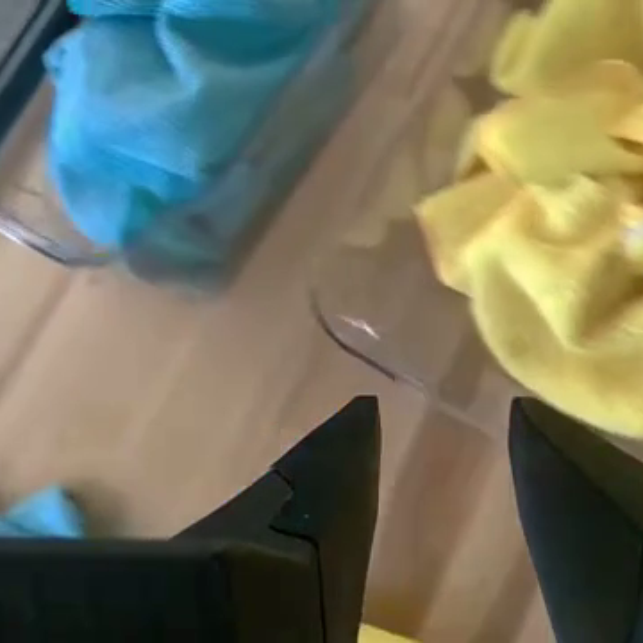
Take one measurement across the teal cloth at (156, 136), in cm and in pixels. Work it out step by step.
Physical size ≈ 14.3 cm
Edges: (50, 136), (325, 136)
Size in pixels = 325 - 50 = 275 px
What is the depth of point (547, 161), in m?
0.241
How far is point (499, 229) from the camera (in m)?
0.259
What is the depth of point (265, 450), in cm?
30.3
